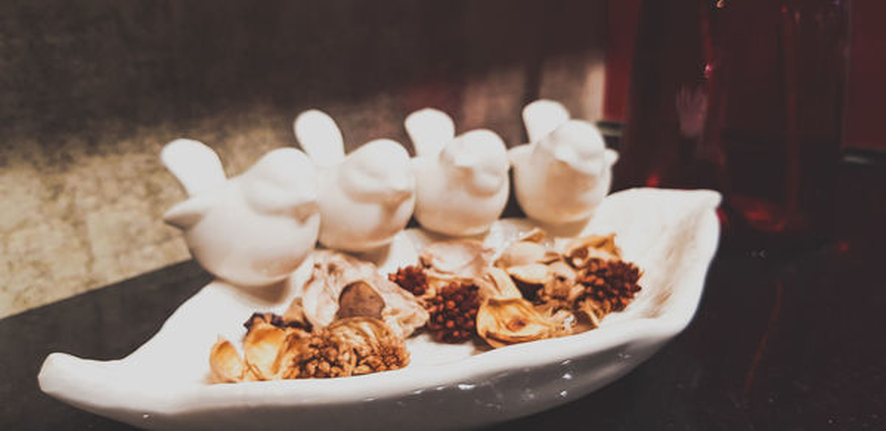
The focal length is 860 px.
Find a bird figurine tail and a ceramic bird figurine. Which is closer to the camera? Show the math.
Bird figurine tail: at (319, 138), depth ≈ 36.7 cm
Ceramic bird figurine: at (245, 213), depth ≈ 31.2 cm
Compare the depths: 31.2 < 36.7
Answer: ceramic bird figurine
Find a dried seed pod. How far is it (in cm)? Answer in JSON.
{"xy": [344, 350], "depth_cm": 28.3}
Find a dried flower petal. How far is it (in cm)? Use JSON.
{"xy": [511, 322], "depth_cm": 31.8}
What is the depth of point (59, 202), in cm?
37.9
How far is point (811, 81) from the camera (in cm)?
45.1
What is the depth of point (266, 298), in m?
0.34
